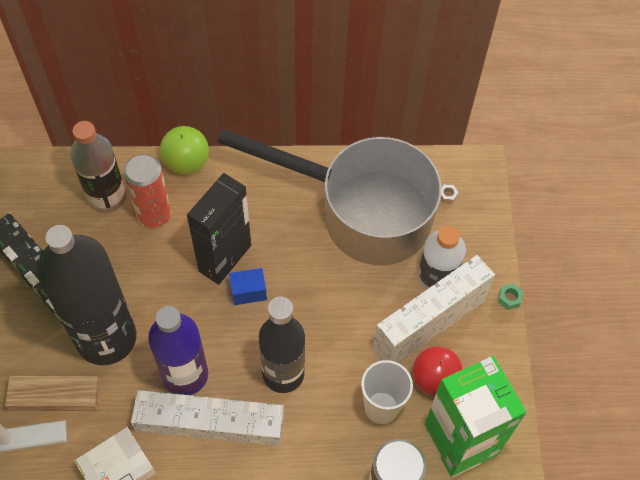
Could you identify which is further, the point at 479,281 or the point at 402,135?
the point at 402,135

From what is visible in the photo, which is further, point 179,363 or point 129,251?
point 129,251

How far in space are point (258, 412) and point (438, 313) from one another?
27.9cm

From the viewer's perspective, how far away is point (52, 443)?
4.369 feet

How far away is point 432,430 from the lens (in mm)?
1323

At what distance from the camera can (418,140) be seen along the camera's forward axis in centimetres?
202.1

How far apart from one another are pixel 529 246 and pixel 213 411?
42.22 inches

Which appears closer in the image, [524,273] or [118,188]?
[118,188]

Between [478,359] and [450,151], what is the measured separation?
35.3 cm

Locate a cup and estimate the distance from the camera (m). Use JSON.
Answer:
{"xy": [385, 390], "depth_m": 1.371}

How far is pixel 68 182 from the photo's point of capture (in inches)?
60.31

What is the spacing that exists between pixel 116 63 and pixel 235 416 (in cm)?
76.7

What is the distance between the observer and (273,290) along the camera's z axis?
145.3 centimetres

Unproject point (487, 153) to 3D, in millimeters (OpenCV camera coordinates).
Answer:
(268, -138, 1570)

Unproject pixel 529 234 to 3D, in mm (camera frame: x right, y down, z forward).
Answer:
(468, -12, 2193)

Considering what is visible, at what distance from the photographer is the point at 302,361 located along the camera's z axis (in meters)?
1.31

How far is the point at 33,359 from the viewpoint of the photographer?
1396 mm

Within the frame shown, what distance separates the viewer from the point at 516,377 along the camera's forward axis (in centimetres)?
139.7
